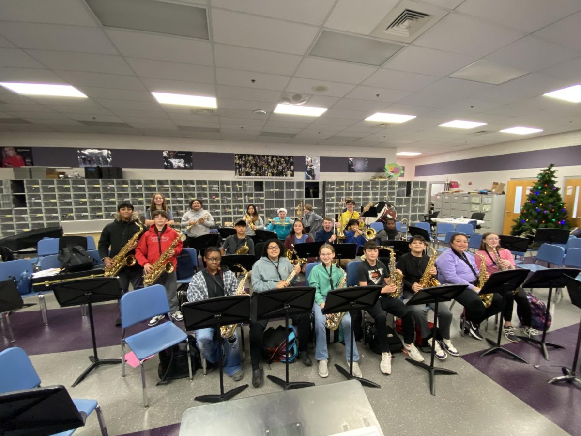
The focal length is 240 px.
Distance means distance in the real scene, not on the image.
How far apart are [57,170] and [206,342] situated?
348 inches

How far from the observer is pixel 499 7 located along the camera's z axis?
2.64 metres

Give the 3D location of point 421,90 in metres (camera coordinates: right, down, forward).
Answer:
(2.66, -2.58, 4.80)

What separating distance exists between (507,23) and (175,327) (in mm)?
5532

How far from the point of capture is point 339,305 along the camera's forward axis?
8.41 feet

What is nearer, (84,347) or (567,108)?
(84,347)

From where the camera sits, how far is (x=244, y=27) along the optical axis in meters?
2.92

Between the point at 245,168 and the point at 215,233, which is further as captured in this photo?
the point at 245,168

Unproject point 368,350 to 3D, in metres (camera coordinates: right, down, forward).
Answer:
(1.10, 1.88, 3.36)

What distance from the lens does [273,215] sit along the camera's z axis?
995 cm

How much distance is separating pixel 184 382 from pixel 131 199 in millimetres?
7305

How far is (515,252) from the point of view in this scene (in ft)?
17.7

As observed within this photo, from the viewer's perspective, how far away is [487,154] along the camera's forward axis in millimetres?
11406

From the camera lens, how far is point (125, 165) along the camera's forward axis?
8547 mm

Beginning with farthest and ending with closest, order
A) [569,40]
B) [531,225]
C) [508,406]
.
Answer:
[531,225]
[569,40]
[508,406]

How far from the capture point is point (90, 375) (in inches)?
114

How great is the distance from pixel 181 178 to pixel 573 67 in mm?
10307

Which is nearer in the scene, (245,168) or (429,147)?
(245,168)

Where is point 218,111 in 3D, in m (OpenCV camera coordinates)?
(-1.81, -2.66, 5.90)

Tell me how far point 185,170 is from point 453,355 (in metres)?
9.37

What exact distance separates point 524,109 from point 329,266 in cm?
682

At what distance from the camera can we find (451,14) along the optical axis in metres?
2.73

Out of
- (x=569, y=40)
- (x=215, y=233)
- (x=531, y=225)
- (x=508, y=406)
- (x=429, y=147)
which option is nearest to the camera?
(x=508, y=406)
